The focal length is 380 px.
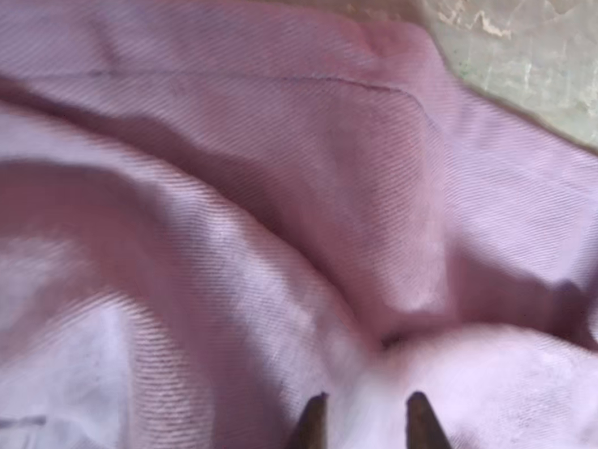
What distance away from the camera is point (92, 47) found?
0.386 ft

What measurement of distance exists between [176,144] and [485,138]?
11.2 cm

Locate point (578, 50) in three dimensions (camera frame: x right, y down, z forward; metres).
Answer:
(0.112, -0.066, 0.132)

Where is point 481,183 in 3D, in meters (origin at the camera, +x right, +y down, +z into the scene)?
(0.075, -0.015, 0.145)

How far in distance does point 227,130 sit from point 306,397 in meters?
0.086

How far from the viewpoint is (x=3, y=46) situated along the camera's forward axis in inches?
4.55

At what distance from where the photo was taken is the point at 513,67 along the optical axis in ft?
0.435

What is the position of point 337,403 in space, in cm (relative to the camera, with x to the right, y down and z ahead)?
(1.4, 5.6, 13.2)

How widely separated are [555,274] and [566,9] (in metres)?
0.106

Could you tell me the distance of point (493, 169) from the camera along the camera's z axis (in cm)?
14.3

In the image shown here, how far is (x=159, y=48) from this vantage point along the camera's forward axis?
118mm

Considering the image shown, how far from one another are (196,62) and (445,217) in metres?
0.103

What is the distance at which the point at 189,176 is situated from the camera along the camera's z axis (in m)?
0.126

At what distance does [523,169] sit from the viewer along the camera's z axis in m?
0.144

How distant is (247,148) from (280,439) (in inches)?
3.62

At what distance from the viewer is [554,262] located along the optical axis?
15.8cm

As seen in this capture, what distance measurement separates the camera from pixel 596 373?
0.160 metres
